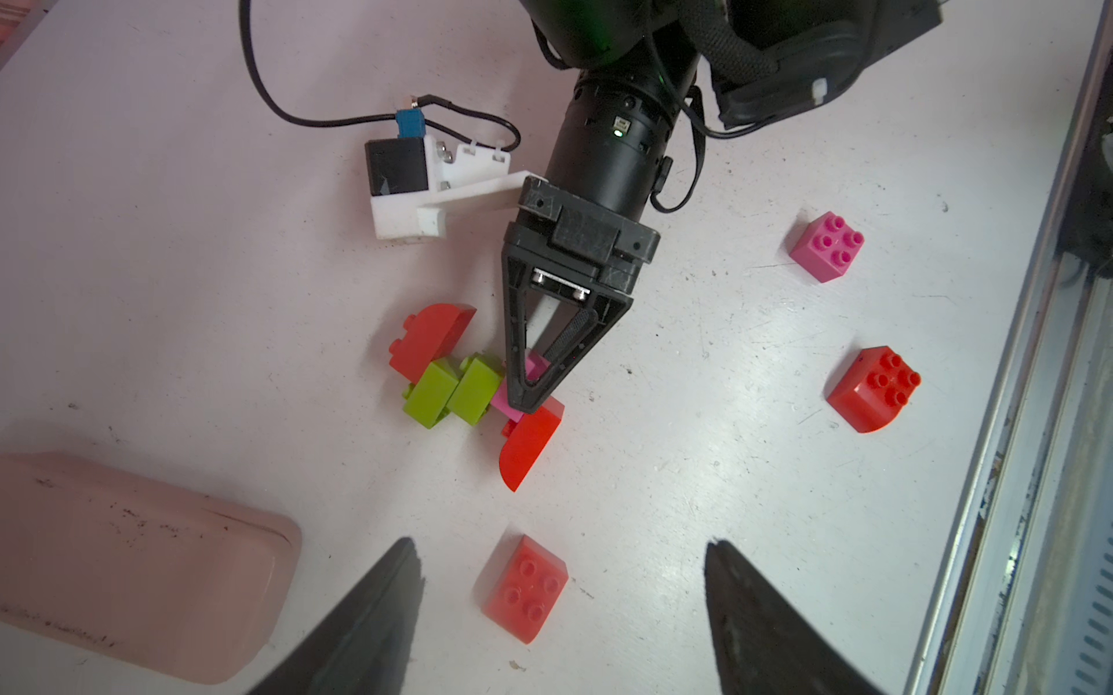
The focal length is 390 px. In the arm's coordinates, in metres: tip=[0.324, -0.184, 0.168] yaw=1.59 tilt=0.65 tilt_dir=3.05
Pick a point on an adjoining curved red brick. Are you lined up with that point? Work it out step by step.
Adjoining curved red brick: pixel (530, 448)
Where the gripper would land if lowered vertically: (538, 472)
Error right in the picture ≈ -0.006 m
Error up in the picture ≈ 0.016 m
Picture right, in the arm's axes = (cos(yaw), sin(yaw)) = (cos(1.59), sin(1.59)) = (-0.019, 1.000)
Picture up, in the arm's axes = (-sin(yaw), cos(yaw)) = (-1.000, -0.019)
Move = error right × picture right + error up × picture up = -0.006 × (-0.019, 1.000) + 0.016 × (-1.000, -0.019) = (-0.016, -0.006) m
New position = tip + move = (0.324, -0.184) + (-0.016, -0.006) = (0.308, -0.190) m
Length of the move = √((-0.016)² + (-0.006)²) = 0.017 m
Lined up (within 0.02 m)? 0.017 < 0.02, so yes
